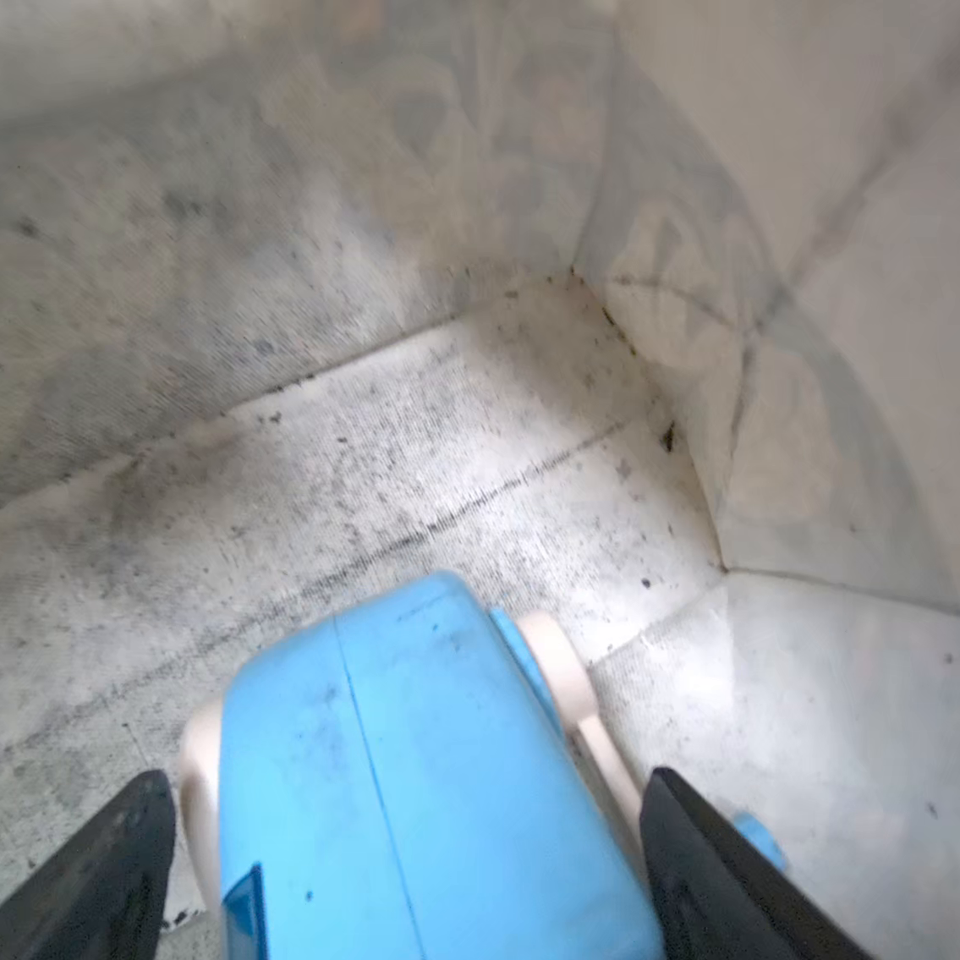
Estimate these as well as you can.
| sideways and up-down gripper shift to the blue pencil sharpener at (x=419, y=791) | Right by 1mm, up by 6mm |
